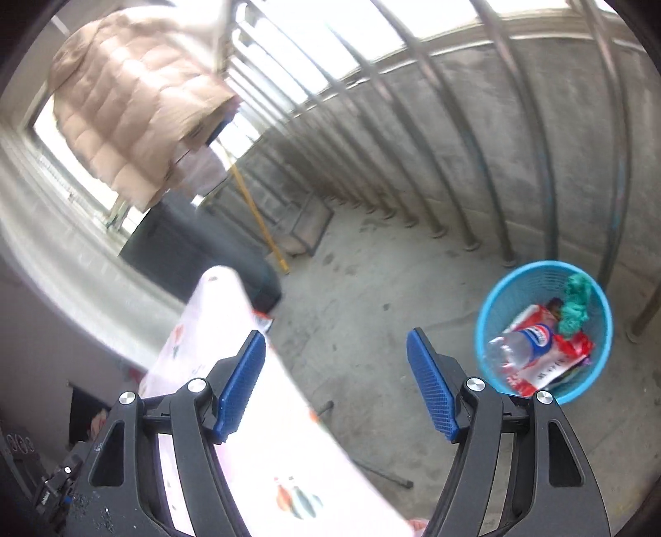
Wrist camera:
Operator: What depth does the camera see the surface at [502, 389] at?
Robot: 28.4 centimetres
Operator: The surface at [438, 237] — depth?
Robot: 83.9 centimetres
Operator: how much further is the surface at [327, 155] than the surface at [451, 331] from the cam
Robot: 46.5 centimetres
Operator: How far away from the viewer does the surface at [438, 374] sit?
Robot: 7.9 centimetres
Operator: Tell me the distance between the camera and the surface at [409, 455].
Robot: 47.5 centimetres
Operator: How much is the distance from the surface at [438, 237] to the surface at [199, 244]?
Robot: 96.4 centimetres
Operator: How far does the camera sit from the surface at [199, 244]?
Robot: 98.5 centimetres
Operator: For the log: distance between the surface at [438, 374] and the surface at [409, 455]?
Robot: 58.4 centimetres
